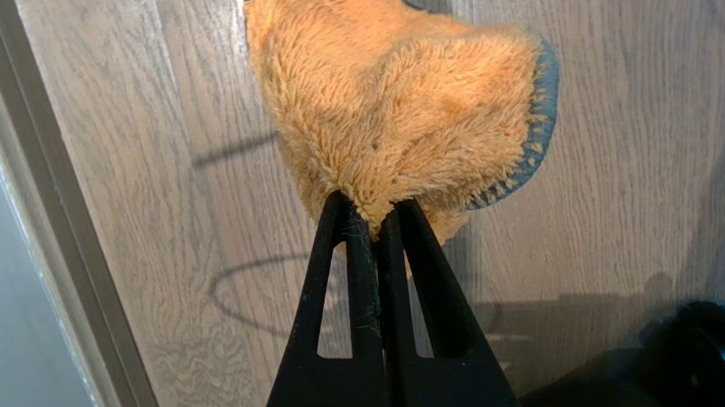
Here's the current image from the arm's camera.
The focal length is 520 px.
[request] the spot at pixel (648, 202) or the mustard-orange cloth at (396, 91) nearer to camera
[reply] the mustard-orange cloth at (396, 91)
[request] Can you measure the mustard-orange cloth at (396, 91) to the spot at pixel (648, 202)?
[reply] 0.449 m
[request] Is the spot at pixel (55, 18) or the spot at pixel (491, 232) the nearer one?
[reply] the spot at pixel (55, 18)
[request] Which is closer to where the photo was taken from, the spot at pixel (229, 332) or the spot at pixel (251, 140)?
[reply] the spot at pixel (251, 140)
